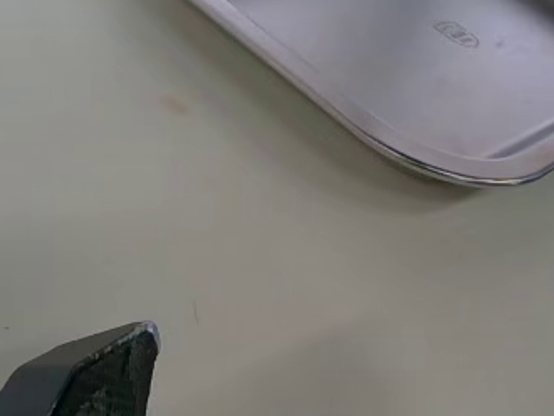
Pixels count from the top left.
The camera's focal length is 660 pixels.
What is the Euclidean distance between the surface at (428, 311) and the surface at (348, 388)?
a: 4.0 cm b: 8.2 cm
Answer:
a
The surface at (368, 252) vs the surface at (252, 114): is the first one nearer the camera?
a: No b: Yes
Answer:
b
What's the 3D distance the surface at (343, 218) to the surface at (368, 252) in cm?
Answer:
1.4 cm
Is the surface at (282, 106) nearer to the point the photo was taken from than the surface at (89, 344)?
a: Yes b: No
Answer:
b
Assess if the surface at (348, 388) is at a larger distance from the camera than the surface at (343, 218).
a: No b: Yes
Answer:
a
